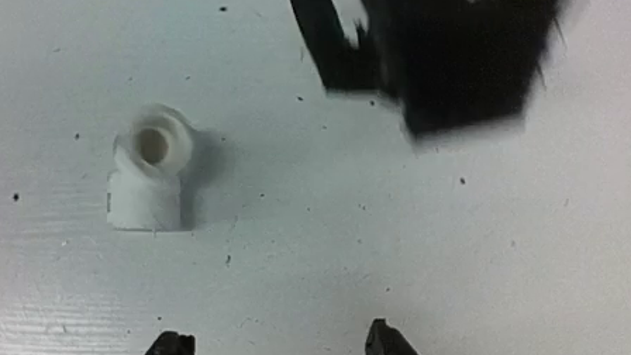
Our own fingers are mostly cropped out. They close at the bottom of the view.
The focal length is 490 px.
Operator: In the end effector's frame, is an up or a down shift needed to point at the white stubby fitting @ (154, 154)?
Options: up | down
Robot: down
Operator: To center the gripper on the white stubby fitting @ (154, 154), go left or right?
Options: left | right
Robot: left
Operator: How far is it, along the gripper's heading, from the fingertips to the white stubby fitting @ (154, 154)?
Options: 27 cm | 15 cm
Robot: 15 cm
